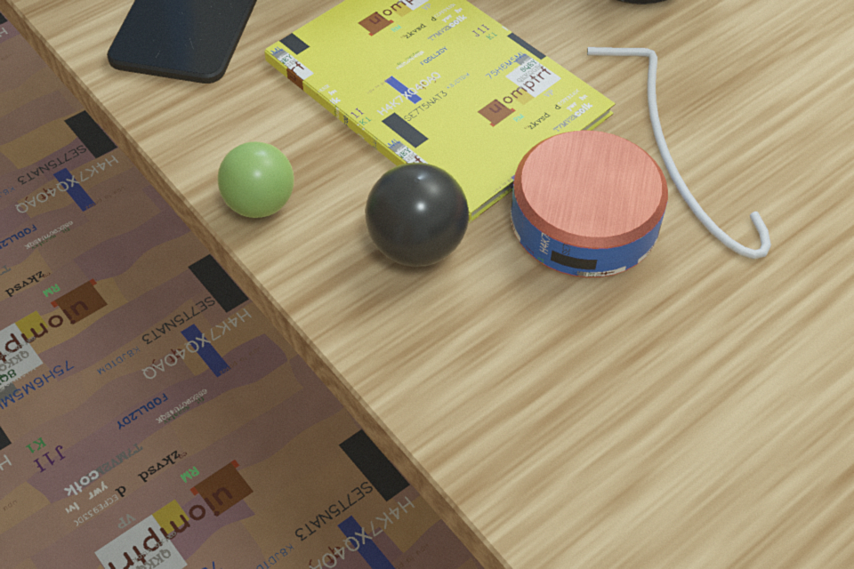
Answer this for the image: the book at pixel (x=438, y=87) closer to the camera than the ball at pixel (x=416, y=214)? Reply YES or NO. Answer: NO
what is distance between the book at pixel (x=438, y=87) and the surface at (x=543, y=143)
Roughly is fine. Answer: About 9 cm.
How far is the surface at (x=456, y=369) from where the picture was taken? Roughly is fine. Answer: 61 cm, roughly.
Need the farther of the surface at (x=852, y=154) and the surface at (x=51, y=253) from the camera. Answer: The farther one is the surface at (x=51, y=253).
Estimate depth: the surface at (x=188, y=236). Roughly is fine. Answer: Roughly 159 cm.
